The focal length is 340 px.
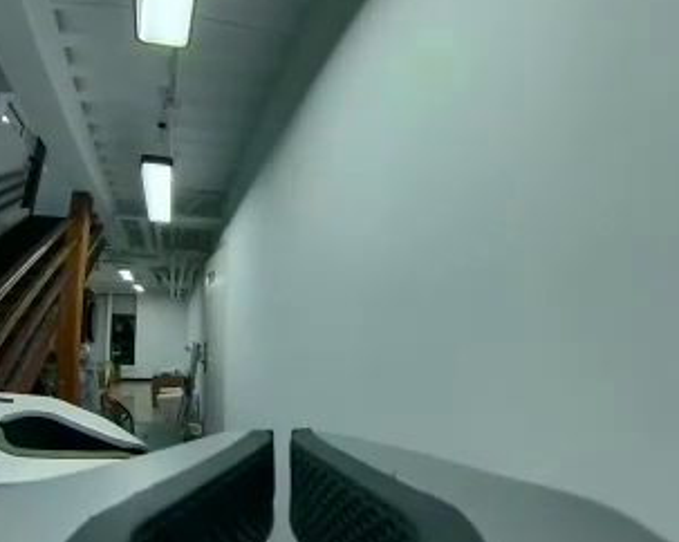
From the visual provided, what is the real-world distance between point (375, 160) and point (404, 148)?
0.117 m

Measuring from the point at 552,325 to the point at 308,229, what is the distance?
899 millimetres

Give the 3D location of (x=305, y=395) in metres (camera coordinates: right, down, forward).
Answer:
(-0.109, 0.437, 1.147)

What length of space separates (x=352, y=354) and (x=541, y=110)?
68.7 centimetres

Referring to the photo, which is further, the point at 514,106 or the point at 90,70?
the point at 90,70

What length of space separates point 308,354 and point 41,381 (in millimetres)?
2531

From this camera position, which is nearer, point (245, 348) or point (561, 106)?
point (561, 106)

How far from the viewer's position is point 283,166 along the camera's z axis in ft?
4.834

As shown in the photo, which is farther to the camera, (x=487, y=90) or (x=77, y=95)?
(x=77, y=95)

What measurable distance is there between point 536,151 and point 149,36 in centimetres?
117.3

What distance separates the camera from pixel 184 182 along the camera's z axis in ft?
8.907

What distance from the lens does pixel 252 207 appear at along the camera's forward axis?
1979mm

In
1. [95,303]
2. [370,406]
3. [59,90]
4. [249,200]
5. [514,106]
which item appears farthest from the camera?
[95,303]

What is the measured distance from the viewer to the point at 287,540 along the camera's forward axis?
1196 mm

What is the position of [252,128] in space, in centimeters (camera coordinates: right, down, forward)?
(-54.9, -93.7, 205.9)

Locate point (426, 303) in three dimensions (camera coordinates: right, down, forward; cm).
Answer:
(16.7, 6.2, 65.0)

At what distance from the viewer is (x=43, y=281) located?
1533 mm

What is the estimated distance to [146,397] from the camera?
178.44 inches

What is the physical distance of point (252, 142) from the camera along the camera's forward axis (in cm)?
208.1

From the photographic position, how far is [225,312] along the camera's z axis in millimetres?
2604

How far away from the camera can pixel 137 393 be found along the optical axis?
14.680 feet

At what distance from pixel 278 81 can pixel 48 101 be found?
1186 mm

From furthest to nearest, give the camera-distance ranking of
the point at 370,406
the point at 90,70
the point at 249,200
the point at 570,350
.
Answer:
the point at 249,200 → the point at 90,70 → the point at 370,406 → the point at 570,350
